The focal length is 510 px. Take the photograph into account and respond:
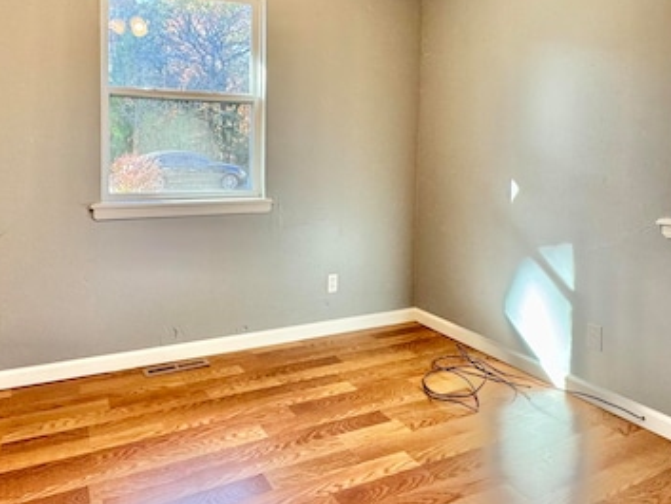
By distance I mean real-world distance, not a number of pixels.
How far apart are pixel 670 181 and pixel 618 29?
708 millimetres

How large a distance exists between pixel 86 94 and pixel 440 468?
2.28 metres

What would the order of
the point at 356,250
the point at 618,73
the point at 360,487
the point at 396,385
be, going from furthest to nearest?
the point at 356,250 → the point at 396,385 → the point at 618,73 → the point at 360,487

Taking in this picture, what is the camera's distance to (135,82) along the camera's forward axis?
250cm

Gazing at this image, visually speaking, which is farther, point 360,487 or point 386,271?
point 386,271

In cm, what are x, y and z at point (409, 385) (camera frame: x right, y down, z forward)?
(36, 64, 274)

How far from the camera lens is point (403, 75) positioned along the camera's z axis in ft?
10.9

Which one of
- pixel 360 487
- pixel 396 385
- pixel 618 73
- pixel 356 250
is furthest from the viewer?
pixel 356 250

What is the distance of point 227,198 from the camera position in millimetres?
2848

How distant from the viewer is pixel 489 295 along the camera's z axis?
123 inches

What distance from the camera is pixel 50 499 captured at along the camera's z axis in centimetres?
179

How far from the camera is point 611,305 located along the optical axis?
2.50 metres

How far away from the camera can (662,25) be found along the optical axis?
2.12m

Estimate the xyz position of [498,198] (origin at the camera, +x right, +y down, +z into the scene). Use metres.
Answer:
(0.92, -0.33, 2.98)

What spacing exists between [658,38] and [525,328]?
1.54 meters

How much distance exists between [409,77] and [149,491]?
2739 mm

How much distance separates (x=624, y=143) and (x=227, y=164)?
198 cm

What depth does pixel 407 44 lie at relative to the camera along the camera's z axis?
3296 mm

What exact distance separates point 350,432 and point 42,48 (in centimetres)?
225

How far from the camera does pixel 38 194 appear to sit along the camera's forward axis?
94.0 inches

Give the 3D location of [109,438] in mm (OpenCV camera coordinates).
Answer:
(-927, 734, 2157)

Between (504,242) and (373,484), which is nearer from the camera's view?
(373,484)

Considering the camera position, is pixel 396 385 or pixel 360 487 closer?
pixel 360 487
